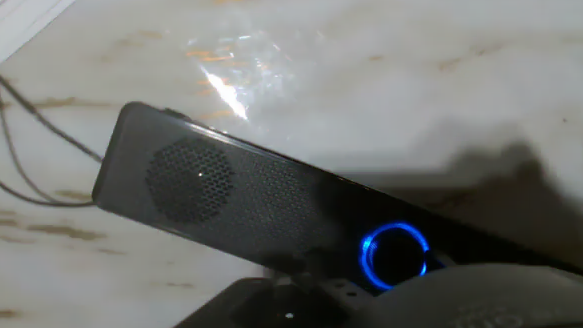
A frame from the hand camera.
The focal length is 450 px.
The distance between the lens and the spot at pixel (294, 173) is 24 cm.
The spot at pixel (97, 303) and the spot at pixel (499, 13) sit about 32 cm from each other.
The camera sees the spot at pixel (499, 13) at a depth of 29 cm.
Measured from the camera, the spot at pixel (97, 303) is 30 cm away.
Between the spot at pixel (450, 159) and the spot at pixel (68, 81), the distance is 25 cm.
